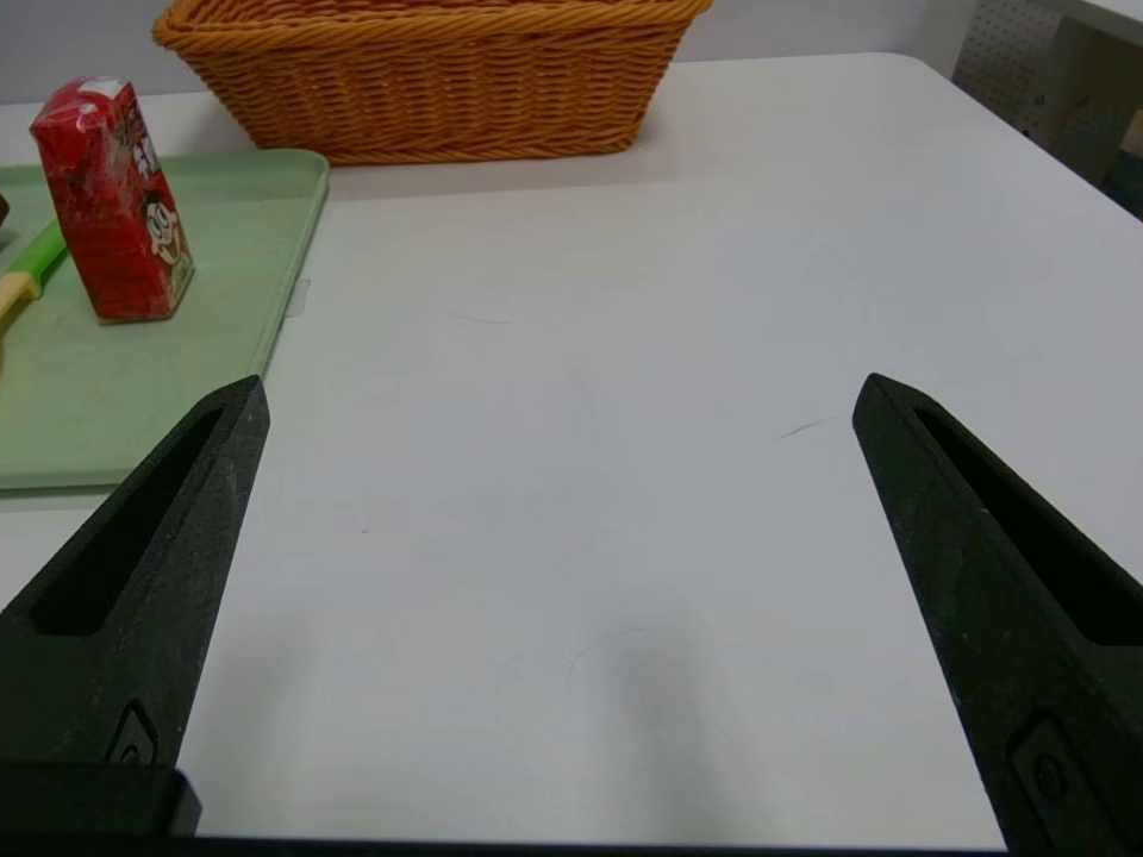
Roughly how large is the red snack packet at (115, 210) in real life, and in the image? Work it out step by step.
True size: about 9.6 cm
Edges: (73, 82), (152, 319)
Size in the image = sqrt((152 - 73)^2 + (319 - 82)^2) = 250 px
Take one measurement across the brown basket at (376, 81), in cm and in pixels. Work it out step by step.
True size: about 24.4 cm
Edges: (205, 81), (659, 81)
Size in the image = 659 - 205 = 454 px
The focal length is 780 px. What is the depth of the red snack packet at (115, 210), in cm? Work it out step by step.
Depth = focal length * true size / size in the image = 780 * 9.6 / 250 = 30.0 cm
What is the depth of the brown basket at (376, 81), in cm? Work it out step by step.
Depth = focal length * true size / size in the image = 780 * 24.4 / 454 = 41.9 cm
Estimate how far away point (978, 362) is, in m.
0.29
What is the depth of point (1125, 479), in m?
0.25
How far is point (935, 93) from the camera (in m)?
0.50
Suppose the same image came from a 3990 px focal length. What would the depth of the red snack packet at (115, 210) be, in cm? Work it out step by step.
Depth = focal length * true size / size in the image = 3990 * 9.6 / 250 = 153.2 cm
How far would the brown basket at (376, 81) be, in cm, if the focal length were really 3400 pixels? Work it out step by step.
Depth = focal length * true size / size in the image = 3400 * 24.4 / 454 = 182.7 cm
